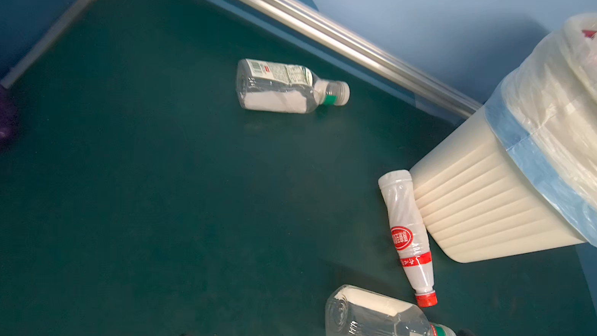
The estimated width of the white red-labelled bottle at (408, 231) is 5.3 cm.
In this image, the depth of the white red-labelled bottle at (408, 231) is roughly 39.6 cm.
